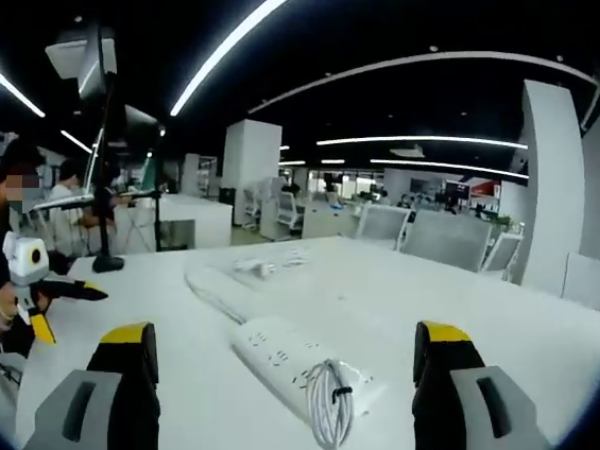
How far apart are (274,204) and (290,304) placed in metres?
3.492

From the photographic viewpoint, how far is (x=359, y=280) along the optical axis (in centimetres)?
57.0

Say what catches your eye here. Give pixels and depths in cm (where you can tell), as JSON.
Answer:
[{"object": "power strip", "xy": [287, 363], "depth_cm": 22.0}, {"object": "black stand", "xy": [106, 241], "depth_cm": 71.2}, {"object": "thin lead", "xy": [260, 263], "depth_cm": 54.9}, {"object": "bundled white cord", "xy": [331, 400]}]

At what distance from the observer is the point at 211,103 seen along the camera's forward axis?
372.9 centimetres

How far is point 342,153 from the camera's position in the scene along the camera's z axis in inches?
182.67

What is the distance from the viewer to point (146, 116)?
4.268 feet

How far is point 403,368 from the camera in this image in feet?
0.787

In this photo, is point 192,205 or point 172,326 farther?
point 192,205

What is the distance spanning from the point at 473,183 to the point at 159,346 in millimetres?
4811

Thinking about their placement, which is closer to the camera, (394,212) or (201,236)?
(394,212)

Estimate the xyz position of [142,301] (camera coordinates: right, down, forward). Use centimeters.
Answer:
(-29.3, 14.5, 32.9)

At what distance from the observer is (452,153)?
364.2 centimetres

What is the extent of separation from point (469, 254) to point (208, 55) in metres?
3.087

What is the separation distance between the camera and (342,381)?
106 millimetres

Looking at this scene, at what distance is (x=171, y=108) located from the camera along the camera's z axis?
3600 millimetres

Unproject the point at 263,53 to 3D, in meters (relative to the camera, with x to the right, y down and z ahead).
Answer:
(-0.407, -2.145, 2.179)

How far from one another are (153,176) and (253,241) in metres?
2.405

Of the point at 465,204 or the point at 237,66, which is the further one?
the point at 465,204
